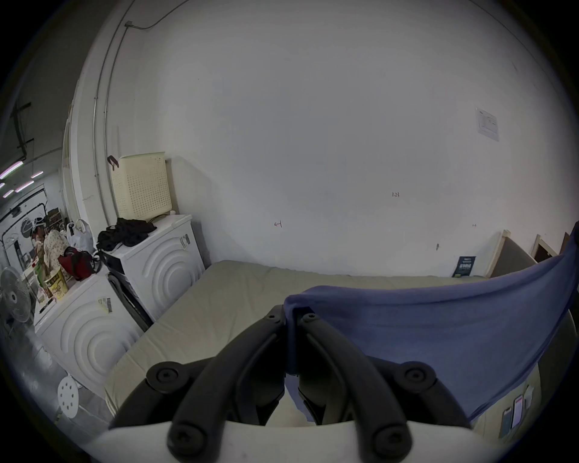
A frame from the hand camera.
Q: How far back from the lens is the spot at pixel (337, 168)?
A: about 78.9cm
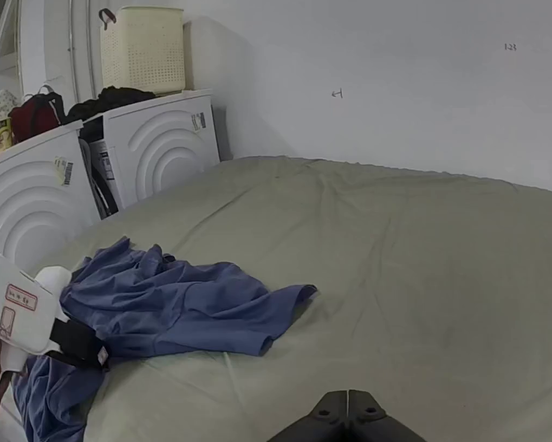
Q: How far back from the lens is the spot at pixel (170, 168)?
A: about 128.5cm
